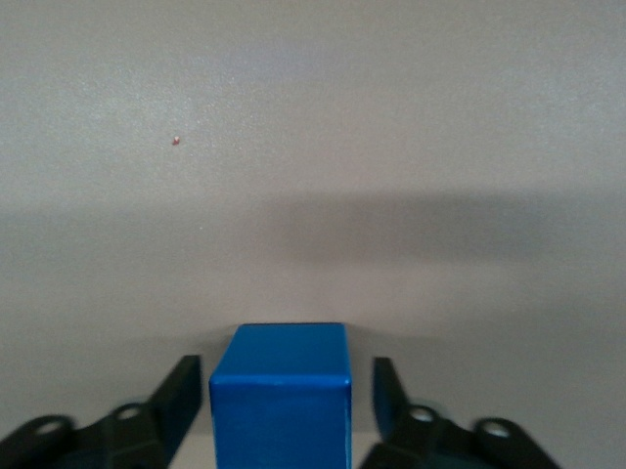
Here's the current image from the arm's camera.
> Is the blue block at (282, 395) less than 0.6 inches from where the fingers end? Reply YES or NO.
NO
